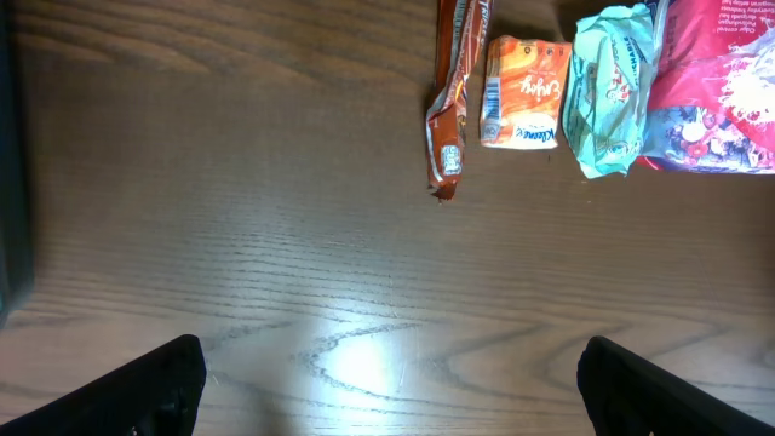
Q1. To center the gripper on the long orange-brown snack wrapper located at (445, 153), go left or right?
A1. right

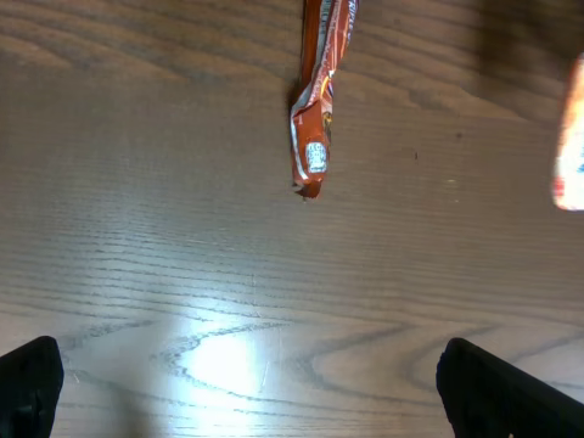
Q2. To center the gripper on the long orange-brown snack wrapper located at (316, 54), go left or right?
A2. right

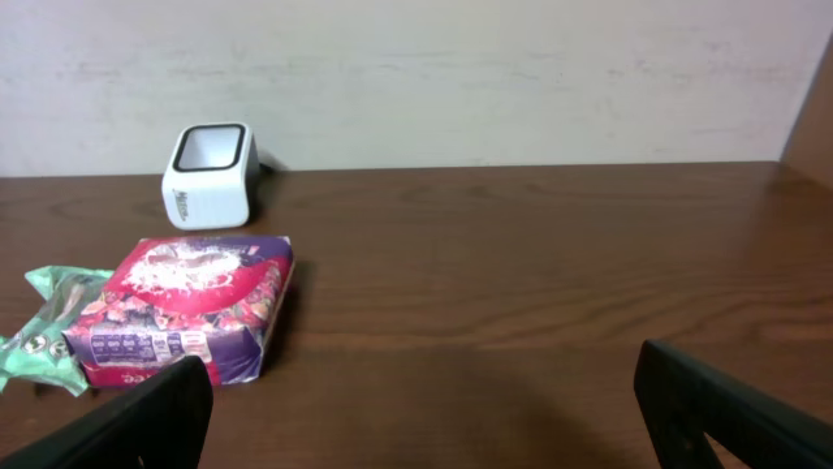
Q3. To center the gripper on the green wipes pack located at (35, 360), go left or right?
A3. left

